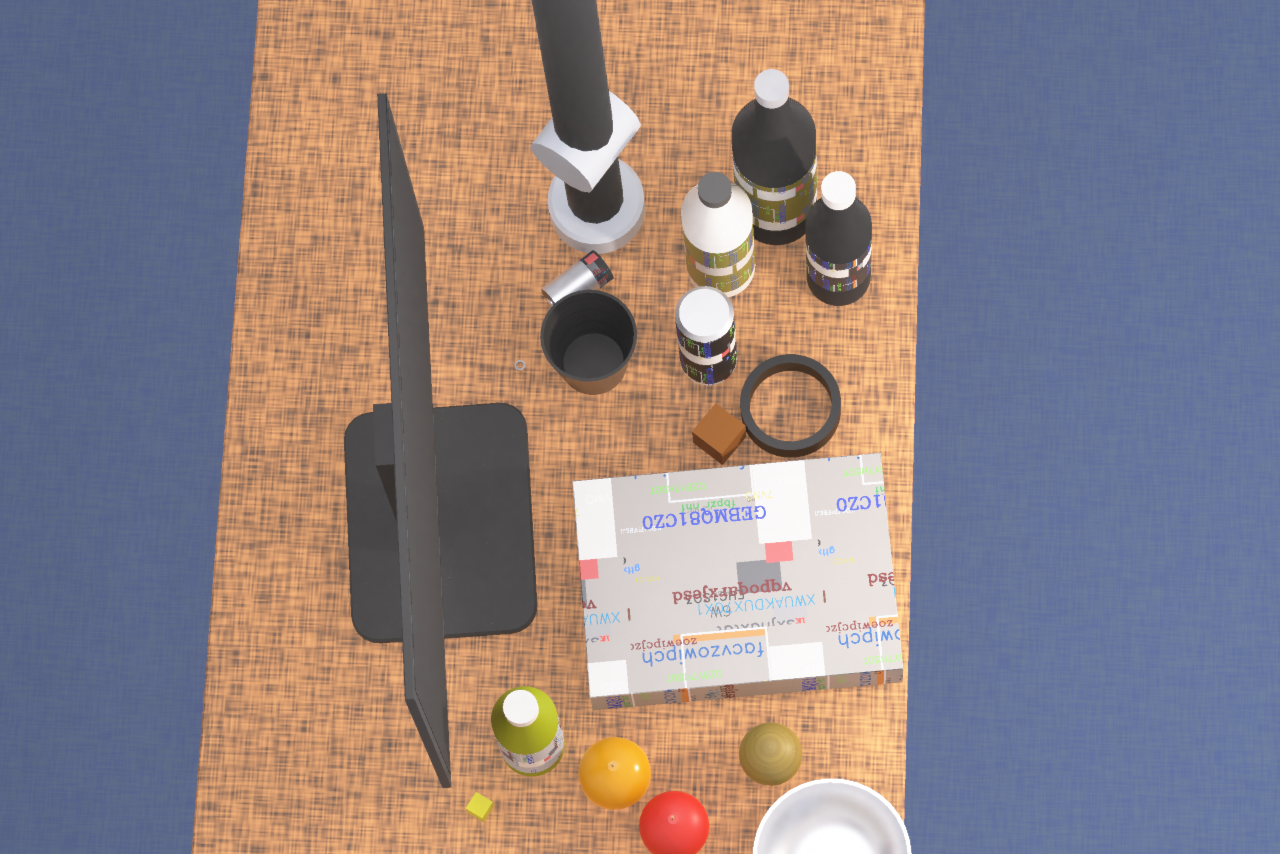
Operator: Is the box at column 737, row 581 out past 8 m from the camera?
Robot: No.
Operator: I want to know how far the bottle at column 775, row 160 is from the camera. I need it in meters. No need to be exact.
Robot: 3.6 m.
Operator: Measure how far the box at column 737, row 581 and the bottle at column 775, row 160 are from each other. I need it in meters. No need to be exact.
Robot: 0.4 m.
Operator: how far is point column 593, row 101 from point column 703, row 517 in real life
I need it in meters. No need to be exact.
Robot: 0.4 m.
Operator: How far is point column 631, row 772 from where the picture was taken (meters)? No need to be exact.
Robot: 3.6 m.
